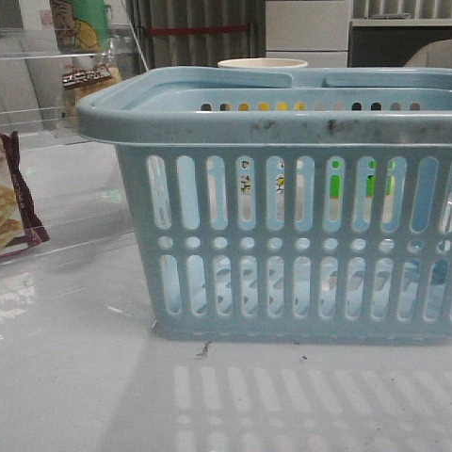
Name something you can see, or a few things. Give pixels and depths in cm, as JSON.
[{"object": "bagged bread in clear wrapper", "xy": [79, 81], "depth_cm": 54.5}, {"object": "green cartoon snack box", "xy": [80, 26], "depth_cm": 58.6}, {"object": "brown cracker snack bag", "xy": [7, 217], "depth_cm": 47.1}, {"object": "white paper cup", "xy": [239, 62], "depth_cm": 66.8}]
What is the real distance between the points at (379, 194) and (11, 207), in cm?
38.2
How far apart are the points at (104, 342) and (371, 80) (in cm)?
34.3
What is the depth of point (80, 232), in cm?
54.3
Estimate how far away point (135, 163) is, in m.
0.30
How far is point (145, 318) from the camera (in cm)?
39.2
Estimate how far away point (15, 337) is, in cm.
36.9
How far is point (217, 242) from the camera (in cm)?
32.1
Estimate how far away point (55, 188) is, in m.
0.68
